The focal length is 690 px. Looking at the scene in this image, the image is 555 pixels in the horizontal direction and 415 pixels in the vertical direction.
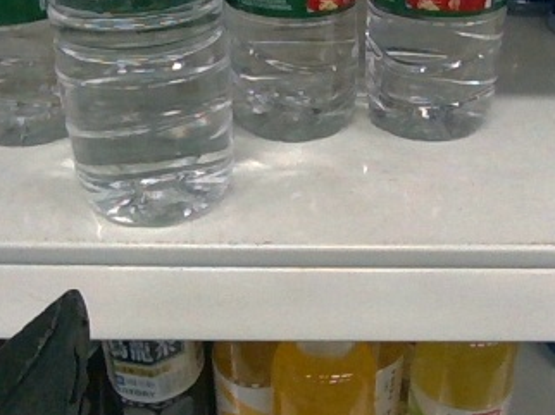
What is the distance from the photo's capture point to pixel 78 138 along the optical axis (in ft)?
0.850

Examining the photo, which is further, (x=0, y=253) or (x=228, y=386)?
(x=228, y=386)

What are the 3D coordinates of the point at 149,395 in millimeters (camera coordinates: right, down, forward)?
(-80, 117, 442)

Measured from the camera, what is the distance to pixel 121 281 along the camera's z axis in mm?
255

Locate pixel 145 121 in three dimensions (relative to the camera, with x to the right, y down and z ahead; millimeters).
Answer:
(-47, -31, 247)

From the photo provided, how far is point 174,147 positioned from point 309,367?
0.187 metres

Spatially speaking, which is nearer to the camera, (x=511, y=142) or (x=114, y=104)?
(x=114, y=104)

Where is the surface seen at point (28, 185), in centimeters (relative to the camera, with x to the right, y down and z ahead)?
(-10.5, -1.0, 29.4)

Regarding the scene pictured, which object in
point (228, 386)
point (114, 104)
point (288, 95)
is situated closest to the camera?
point (114, 104)

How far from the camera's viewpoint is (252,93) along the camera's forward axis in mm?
315

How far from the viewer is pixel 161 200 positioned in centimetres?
26.4

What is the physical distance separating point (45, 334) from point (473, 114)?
268 mm

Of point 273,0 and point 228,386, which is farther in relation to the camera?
point 228,386

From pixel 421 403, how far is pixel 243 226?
24.1 cm

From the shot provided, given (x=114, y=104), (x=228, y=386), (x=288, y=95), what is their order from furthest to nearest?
1. (x=228, y=386)
2. (x=288, y=95)
3. (x=114, y=104)

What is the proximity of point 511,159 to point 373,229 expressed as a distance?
0.286 ft

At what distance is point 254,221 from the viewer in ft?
0.885

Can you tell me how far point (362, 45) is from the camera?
0.326 m

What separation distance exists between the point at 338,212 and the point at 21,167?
0.142 meters

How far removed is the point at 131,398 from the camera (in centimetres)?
44.8

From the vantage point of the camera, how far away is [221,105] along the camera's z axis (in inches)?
10.37

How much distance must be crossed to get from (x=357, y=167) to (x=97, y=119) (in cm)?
11.6

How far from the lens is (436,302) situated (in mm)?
255
